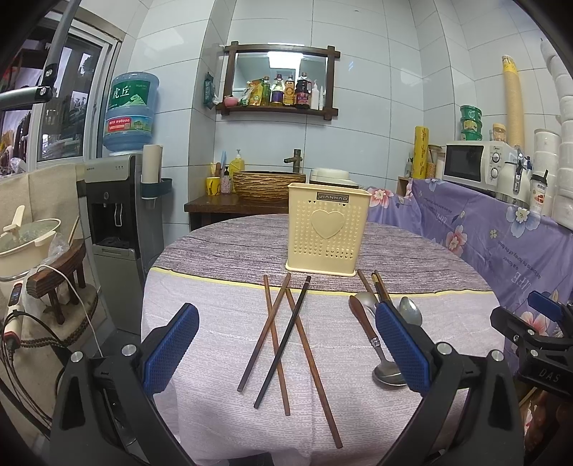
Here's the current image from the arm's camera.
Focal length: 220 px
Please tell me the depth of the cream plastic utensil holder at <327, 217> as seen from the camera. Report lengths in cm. About 36.3 centimeters.
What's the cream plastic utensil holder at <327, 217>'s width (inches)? 5.1 inches or so.
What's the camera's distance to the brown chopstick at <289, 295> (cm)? About 32.4 centimeters from the camera.
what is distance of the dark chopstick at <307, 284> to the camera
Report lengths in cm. About 33.9 centimeters from the camera.
